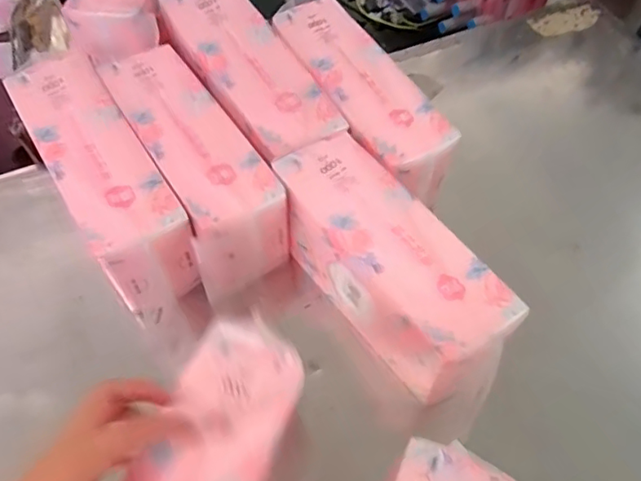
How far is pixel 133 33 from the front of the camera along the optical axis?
599mm

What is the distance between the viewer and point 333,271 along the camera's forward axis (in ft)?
1.784

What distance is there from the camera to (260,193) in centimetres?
51.7

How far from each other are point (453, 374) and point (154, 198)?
0.308 metres

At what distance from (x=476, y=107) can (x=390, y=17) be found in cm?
65.2

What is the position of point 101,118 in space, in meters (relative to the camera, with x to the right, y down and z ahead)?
(-0.218, -0.122, 0.555)

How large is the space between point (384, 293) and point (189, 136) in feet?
0.816

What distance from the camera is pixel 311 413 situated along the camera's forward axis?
546 mm

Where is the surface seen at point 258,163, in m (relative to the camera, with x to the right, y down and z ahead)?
(-0.059, -0.074, 0.534)

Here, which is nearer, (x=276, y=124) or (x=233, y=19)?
(x=276, y=124)

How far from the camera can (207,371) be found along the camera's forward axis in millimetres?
425

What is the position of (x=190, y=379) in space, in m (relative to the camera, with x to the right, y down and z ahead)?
(-0.098, 0.105, 0.422)

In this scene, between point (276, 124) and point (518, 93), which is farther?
point (518, 93)

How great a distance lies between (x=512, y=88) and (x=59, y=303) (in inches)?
44.99

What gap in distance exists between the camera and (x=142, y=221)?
1.641ft

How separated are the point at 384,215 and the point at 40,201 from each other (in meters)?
0.406

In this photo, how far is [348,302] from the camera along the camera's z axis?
546mm

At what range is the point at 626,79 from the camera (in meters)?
1.172

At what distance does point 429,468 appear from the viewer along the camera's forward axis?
393mm

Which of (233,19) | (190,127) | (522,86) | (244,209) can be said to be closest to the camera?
(244,209)

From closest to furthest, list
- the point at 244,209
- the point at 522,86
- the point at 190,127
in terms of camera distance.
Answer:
the point at 244,209
the point at 190,127
the point at 522,86

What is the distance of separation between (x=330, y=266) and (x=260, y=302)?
0.418 ft

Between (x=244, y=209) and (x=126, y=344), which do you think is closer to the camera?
(x=244, y=209)
